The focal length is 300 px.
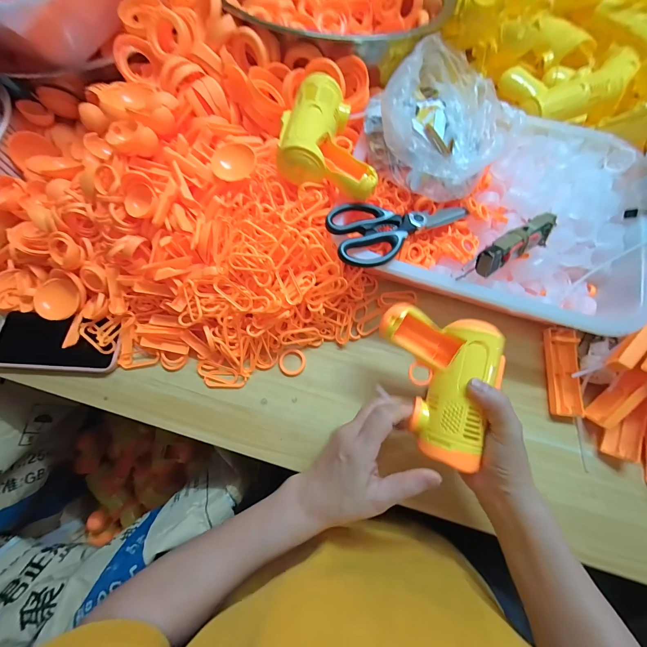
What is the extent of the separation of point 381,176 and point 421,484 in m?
0.356

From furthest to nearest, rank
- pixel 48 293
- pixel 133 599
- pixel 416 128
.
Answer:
pixel 48 293, pixel 416 128, pixel 133 599

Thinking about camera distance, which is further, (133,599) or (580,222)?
(580,222)

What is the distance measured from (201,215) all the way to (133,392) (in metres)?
0.247

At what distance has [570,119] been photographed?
43.9 cm

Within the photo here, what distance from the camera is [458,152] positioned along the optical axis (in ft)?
1.191

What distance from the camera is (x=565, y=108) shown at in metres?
0.427

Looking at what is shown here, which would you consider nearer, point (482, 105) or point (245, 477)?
point (482, 105)

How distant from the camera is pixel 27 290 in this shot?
40.0 centimetres

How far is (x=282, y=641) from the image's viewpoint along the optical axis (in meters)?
0.197

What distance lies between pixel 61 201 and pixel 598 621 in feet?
2.262

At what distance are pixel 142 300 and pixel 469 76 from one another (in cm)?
51.5

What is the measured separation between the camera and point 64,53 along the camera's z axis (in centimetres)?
40.1

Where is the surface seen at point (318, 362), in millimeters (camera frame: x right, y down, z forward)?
(-6, 53, 404)

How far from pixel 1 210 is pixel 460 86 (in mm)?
639

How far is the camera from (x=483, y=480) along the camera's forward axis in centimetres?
28.0

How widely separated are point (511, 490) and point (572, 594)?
0.088 metres

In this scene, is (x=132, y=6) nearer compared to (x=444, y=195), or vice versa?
(x=444, y=195)

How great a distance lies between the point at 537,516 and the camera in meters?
0.262

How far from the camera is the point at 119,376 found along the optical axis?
0.397 meters

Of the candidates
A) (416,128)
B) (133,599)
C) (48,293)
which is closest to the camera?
(133,599)

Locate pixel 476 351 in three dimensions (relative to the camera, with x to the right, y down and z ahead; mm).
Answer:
(144, 26, 281)

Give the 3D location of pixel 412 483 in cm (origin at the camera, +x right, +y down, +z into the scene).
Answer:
(7.7, 13.9, 26.1)
